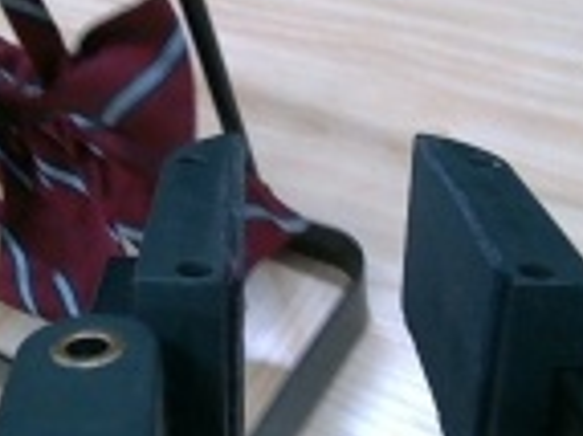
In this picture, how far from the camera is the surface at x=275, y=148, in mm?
approximately 392 mm

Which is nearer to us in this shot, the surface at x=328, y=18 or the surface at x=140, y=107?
the surface at x=140, y=107

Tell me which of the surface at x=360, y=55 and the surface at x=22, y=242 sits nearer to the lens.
the surface at x=22, y=242

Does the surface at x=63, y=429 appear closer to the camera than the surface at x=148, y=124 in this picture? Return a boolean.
true

